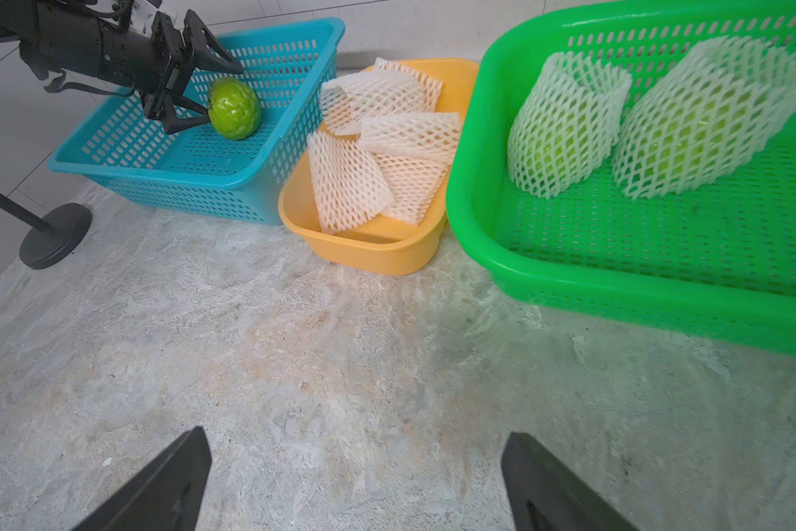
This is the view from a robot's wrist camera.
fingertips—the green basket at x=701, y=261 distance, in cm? Approx. 30.9 cm
